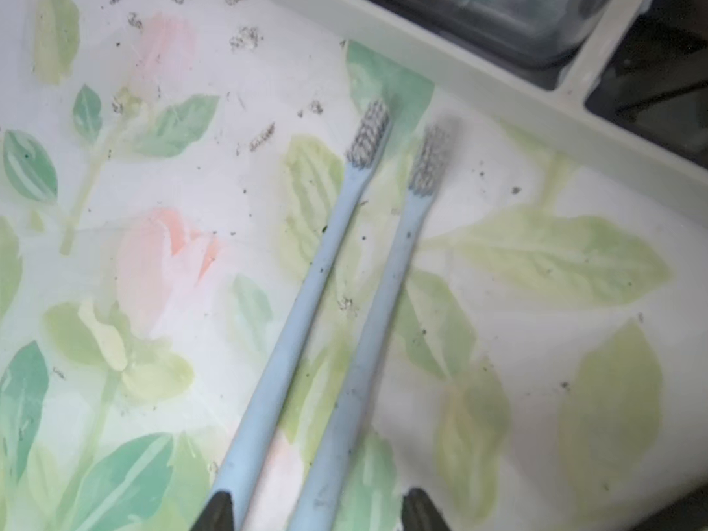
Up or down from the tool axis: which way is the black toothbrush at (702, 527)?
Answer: down
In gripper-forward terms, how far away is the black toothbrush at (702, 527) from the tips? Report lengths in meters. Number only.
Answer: 0.011
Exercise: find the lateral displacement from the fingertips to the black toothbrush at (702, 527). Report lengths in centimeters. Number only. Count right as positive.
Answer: 10.0
